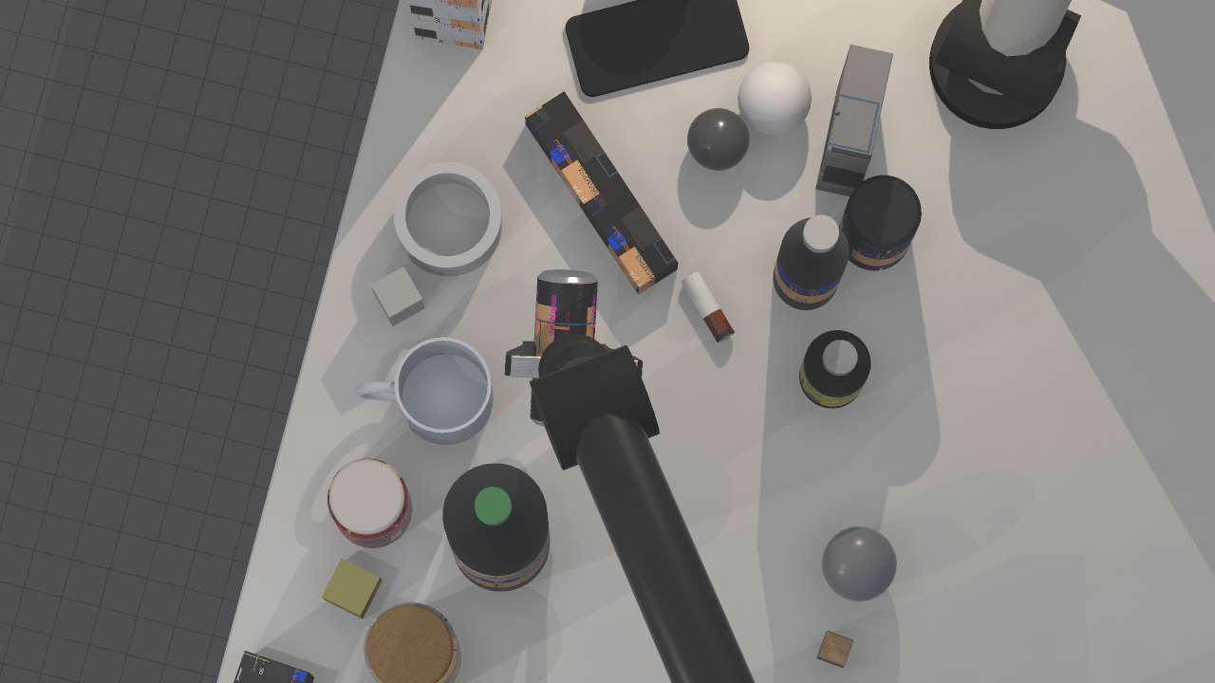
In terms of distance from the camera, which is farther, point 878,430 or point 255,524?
point 255,524

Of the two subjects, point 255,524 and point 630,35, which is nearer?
point 630,35

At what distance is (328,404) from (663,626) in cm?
59.9

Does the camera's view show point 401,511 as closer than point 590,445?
No

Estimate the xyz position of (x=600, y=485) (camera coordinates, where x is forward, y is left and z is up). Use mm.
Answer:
(3052, 6, -114)

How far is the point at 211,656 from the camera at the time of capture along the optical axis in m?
4.25

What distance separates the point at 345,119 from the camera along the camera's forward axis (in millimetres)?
4339

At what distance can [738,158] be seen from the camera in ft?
11.39

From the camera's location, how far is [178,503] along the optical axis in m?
4.27

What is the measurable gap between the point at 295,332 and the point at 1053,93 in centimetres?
112.8

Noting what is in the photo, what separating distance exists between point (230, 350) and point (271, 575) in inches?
34.58

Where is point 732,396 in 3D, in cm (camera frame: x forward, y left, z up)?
(347.8, -11.3, -5.0)

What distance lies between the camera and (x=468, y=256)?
344.7 centimetres

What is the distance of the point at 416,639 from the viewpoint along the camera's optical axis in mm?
3310

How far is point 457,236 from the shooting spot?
11.479 feet

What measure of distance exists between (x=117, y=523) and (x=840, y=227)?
3.750 ft

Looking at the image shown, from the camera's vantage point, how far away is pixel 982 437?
3.47 meters

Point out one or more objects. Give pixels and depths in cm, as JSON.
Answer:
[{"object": "jar", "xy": [369, 503], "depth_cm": 334.9}, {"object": "can", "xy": [880, 222], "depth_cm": 337.9}]
